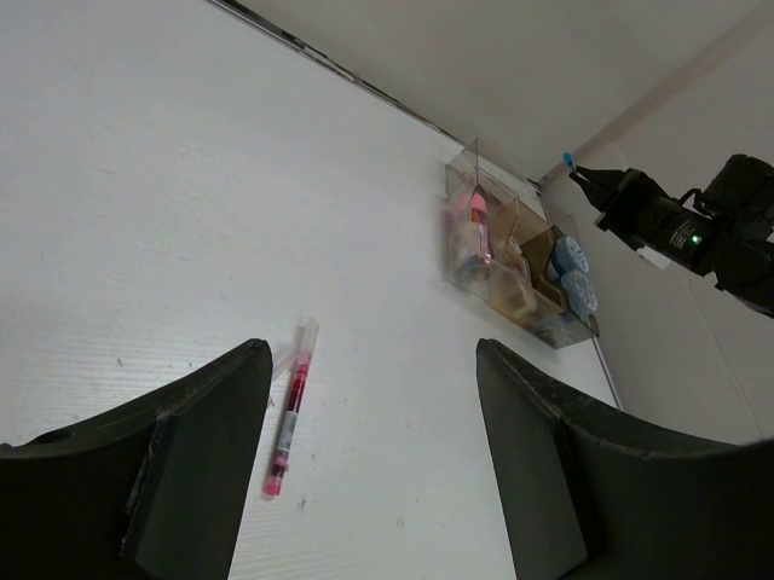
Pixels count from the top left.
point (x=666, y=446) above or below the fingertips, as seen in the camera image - below
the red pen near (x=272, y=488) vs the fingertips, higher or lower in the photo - lower
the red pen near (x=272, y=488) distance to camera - 31 centimeters
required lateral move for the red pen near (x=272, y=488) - left
